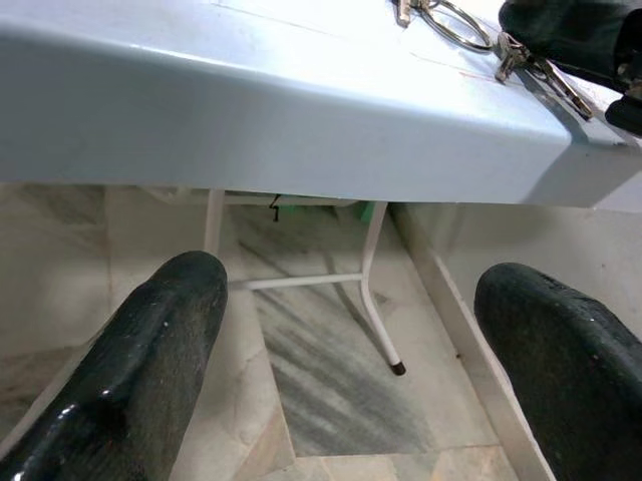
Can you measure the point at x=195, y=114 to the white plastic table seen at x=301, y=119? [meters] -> 0.030 meters
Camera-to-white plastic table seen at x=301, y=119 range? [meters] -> 0.117 meters
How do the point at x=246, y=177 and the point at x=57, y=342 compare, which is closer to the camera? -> the point at x=246, y=177
